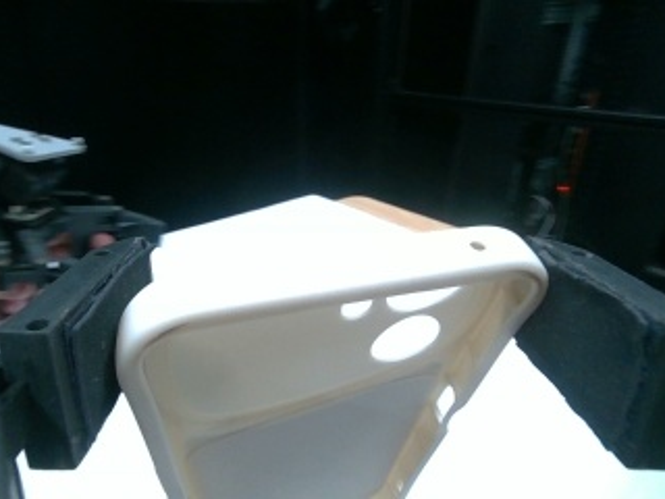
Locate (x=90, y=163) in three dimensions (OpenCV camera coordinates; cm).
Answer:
(-59.2, -21.1, 105.7)

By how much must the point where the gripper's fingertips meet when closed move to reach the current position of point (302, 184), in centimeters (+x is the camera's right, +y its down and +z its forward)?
(-10.9, -23.7, 147.7)

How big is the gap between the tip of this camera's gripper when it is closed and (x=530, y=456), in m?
0.231

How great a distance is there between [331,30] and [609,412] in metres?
1.574

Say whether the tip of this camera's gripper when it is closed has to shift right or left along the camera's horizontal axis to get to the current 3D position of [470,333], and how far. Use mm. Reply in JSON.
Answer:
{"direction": "right", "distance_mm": 30}

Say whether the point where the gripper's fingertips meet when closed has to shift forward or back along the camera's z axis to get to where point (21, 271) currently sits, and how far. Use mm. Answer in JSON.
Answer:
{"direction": "forward", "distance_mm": 160}

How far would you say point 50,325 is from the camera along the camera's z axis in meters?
0.063

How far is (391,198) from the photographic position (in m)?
1.697

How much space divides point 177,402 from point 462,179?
61.93 inches

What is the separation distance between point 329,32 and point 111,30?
27.96 inches

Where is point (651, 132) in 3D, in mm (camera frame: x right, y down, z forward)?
(671, -248, 1007)

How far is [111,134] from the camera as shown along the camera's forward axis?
1.073 m

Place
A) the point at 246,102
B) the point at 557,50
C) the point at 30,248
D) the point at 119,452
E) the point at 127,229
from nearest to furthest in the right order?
the point at 119,452, the point at 30,248, the point at 127,229, the point at 246,102, the point at 557,50

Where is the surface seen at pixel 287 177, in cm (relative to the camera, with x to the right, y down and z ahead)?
(-15.5, -24.4, 153.6)

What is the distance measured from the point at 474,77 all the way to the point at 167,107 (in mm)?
947

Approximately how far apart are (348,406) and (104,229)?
1.128 feet

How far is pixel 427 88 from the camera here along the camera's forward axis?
153.3 centimetres

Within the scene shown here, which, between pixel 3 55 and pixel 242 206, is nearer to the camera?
pixel 3 55

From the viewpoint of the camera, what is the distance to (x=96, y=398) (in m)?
0.072

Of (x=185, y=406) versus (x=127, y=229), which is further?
(x=127, y=229)

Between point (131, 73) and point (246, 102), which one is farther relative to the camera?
point (246, 102)

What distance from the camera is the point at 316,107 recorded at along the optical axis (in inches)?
60.35

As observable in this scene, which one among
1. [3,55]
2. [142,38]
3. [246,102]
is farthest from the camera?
[246,102]

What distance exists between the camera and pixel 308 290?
74 millimetres

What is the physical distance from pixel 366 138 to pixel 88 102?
0.910 meters

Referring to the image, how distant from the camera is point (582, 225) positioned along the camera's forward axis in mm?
2002

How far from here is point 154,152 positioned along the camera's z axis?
1170mm
